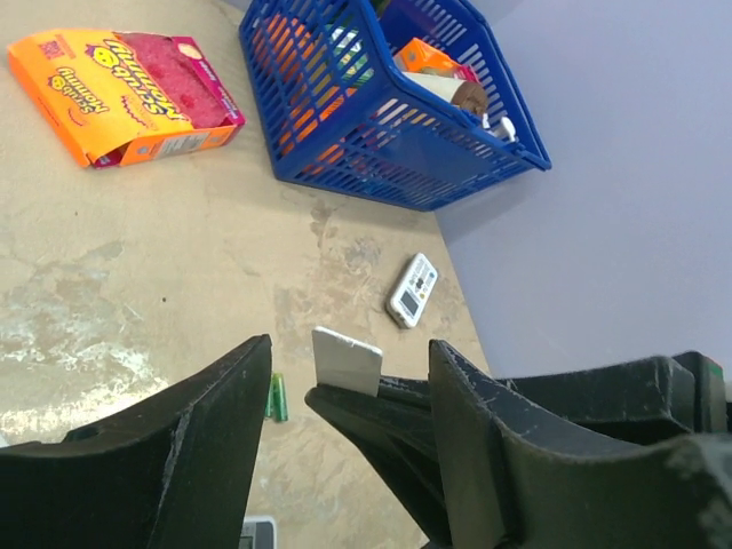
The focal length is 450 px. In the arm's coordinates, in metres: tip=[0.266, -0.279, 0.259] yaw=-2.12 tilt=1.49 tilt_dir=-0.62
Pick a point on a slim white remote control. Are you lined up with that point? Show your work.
Slim white remote control: at (407, 302)
Where the gripper would land if lowered straight down: (343, 353)
Gap right in the picture ≈ 0.289 m
Gap up in the picture ≈ 0.248 m
Picture right, in the arm's axes = (cos(yaw), sin(yaw)) = (cos(-2.12), sin(-2.12)) = (-0.522, -0.853)
Picture up, in the arm's axes = (-sin(yaw), cos(yaw)) = (0.853, -0.522)
Move = gap right × picture right + gap up × picture up = 0.289 × (-0.522, -0.853) + 0.248 × (0.853, -0.522) = (0.061, -0.376) m
New position = tip + move = (0.266, -0.279) + (0.061, -0.376) = (0.327, -0.655) m
Distance to move = √(0.061² + (-0.376)²) = 0.381 m
Lined up (within 0.02 m)? 0.381 ≥ 0.02, so no
